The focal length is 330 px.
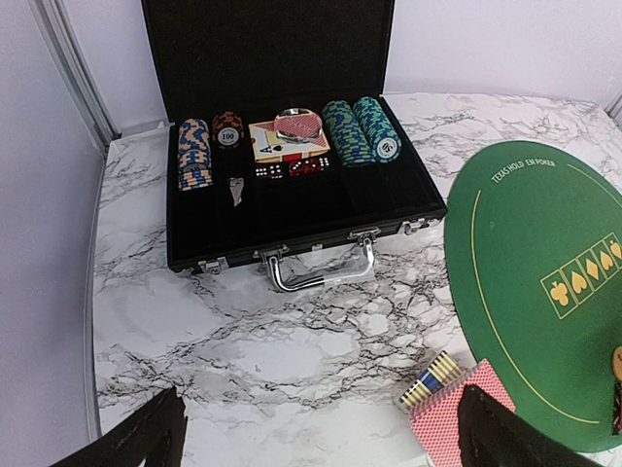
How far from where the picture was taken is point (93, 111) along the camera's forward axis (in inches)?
14.72

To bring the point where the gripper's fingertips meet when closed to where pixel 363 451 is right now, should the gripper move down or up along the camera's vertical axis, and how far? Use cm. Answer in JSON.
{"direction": "down", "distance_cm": 13.5}

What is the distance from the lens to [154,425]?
0.242 feet

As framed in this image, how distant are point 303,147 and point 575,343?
0.414 metres

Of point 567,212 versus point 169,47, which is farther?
point 567,212

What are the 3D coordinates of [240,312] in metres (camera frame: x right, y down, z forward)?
(-0.074, 0.070, 0.308)

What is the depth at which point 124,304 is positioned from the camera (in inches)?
11.86

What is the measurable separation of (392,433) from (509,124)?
0.519 meters

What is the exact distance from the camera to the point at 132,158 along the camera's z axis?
39.6cm

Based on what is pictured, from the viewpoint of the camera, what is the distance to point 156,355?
280mm

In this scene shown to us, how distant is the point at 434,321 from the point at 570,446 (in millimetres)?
232

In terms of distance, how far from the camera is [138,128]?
1.414 ft

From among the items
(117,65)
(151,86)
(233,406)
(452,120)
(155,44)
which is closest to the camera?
(233,406)

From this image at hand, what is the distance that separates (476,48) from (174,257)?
54.8 cm

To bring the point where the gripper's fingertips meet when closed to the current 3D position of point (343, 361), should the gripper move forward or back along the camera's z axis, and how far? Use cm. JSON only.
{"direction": "forward", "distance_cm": 19.8}

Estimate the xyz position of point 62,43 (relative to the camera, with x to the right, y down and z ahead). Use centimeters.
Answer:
(-31.8, -24.6, 27.3)

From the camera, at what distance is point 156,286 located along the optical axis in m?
0.313

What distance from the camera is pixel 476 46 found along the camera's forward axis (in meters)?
0.439

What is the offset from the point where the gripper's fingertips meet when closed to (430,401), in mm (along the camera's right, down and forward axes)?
(97, 86, 156)

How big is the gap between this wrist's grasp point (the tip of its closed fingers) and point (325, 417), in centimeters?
20.1

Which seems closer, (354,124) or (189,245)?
(189,245)

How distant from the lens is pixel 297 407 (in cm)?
26.8

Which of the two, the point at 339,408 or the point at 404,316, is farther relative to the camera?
the point at 404,316

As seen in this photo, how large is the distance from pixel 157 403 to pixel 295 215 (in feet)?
0.905

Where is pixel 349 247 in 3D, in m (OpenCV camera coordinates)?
(0.034, 0.008, 0.347)

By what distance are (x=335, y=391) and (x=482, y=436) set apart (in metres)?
0.220

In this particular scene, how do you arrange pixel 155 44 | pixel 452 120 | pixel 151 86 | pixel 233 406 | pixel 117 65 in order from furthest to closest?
pixel 452 120, pixel 151 86, pixel 117 65, pixel 155 44, pixel 233 406
